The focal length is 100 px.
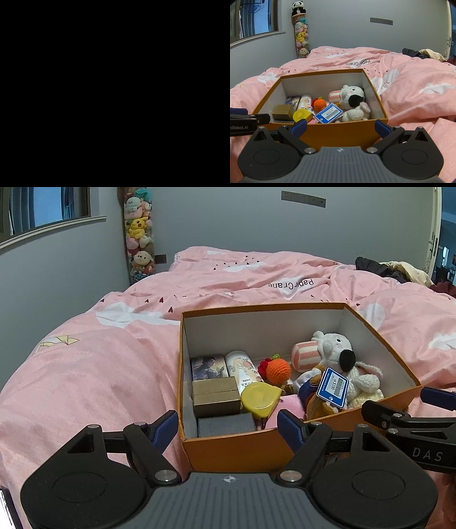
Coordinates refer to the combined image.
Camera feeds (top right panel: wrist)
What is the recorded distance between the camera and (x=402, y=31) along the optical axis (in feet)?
4.57

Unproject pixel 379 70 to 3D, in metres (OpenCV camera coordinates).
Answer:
(0.209, -0.134, 0.553)

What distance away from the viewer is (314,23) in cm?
159.6

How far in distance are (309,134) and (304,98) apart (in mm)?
203

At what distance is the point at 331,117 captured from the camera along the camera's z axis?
0.22 metres

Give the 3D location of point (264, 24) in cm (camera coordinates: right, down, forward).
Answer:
(-124.3, -111.7, 106.2)

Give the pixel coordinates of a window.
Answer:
(254, 19)

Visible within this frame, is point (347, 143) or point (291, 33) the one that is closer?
point (347, 143)

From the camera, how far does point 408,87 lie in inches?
9.38

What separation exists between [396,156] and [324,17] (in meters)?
2.08

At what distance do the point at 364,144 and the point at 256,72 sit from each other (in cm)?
141.9

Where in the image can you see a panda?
[298, 6]

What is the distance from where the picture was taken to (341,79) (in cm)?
34.3

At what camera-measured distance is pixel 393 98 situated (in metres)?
0.25

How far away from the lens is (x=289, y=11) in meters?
1.26

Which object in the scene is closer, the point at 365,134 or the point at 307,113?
the point at 365,134

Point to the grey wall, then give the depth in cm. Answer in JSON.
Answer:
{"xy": [343, 28], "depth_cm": 160.3}

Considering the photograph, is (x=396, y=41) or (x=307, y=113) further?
(x=396, y=41)

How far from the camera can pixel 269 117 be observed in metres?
0.15

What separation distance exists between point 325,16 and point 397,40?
4.469ft
